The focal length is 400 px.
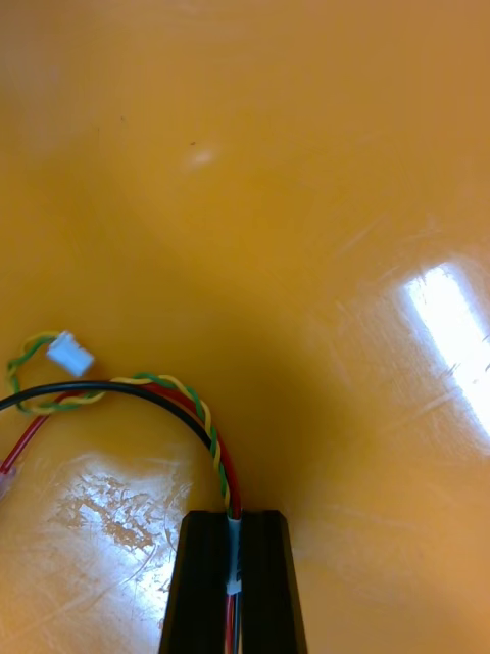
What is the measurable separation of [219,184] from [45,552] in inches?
3.89

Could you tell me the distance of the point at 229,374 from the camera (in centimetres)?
8.6

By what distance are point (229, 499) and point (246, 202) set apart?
67mm

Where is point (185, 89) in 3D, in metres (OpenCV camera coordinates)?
(-0.009, -0.042, 0.070)

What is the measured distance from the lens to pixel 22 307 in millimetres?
82

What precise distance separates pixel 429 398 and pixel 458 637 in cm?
7.5

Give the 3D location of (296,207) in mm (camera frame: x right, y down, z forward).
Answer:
(11, -22, 76)

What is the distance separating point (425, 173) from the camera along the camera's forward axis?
0.244ft

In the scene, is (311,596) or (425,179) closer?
(425,179)

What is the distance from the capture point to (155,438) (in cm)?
9.2

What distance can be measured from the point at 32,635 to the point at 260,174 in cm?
13.3

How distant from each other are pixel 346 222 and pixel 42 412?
76 mm

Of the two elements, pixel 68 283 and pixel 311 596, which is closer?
pixel 68 283

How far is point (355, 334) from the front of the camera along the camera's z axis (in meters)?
0.084

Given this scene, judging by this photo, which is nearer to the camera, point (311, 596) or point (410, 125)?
point (410, 125)

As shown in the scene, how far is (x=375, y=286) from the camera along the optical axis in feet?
0.265

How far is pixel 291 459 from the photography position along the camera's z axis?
0.093 meters

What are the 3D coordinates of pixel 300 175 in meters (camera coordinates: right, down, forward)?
(0.012, -0.028, 0.074)

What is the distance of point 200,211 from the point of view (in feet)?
0.251

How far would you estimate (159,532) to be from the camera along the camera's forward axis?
0.099 metres
